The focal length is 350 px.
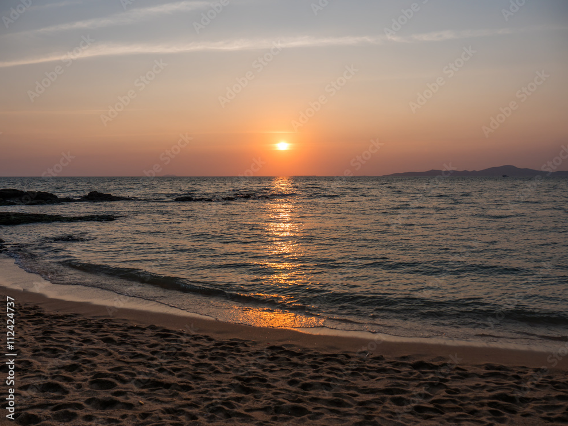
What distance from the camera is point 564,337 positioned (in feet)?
26.0

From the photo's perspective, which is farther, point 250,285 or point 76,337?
point 250,285

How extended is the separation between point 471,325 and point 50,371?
29.0 ft

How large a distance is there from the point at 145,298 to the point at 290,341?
5.38m

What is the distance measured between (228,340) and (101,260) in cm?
1044

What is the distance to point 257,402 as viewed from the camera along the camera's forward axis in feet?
16.5

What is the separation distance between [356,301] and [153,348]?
5715 mm

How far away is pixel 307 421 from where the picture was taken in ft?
15.2

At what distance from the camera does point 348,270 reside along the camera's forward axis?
43.8 ft

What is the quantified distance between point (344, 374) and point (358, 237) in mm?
14640

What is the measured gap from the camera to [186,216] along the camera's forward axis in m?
33.7

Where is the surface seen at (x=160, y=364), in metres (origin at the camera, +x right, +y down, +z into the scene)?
(-2.18, 2.68, 6.16)

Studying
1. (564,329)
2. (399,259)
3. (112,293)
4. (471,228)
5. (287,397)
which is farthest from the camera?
(471,228)

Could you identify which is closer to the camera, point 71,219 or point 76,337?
point 76,337

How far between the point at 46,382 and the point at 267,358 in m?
3.55

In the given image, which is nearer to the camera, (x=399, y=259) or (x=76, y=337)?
(x=76, y=337)

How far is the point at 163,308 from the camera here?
985 centimetres

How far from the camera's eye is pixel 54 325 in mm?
8099

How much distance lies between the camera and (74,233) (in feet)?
75.6

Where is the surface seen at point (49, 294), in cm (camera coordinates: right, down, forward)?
(-729, 254, 1085)

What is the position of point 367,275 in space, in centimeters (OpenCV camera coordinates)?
(300, 227, 1257)

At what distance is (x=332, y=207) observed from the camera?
40954 millimetres

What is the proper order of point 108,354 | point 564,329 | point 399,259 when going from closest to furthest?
point 108,354 < point 564,329 < point 399,259
